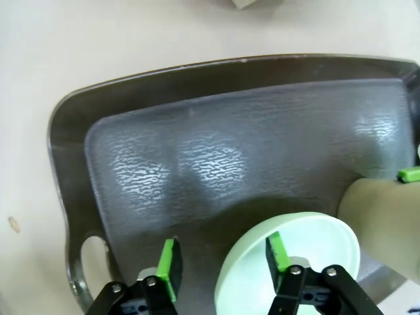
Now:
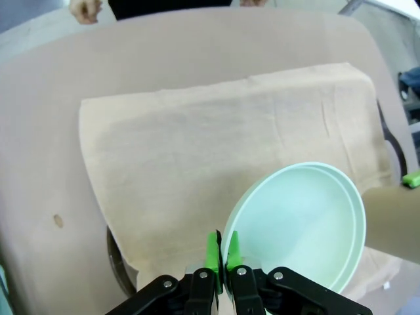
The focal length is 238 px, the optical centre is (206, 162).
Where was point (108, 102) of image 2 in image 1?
[84, 56]
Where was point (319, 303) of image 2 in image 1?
on the gripper
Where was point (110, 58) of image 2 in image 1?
out of view
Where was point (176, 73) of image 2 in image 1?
[194, 17]
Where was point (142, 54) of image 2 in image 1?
out of view
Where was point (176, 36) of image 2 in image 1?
out of view
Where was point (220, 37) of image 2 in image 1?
out of view
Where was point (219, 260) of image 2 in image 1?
on the gripper
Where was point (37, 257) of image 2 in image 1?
out of view
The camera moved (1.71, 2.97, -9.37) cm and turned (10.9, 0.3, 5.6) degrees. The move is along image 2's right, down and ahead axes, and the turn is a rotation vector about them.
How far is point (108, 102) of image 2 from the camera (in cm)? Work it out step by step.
In image 1: (84, 56)
Lens distortion: too large to triangulate
Depth by eye ≈ 24.3 cm
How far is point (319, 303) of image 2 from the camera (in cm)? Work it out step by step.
In image 1: it moves with the camera, so can't triangulate
Depth by eye ≈ 7.6 cm
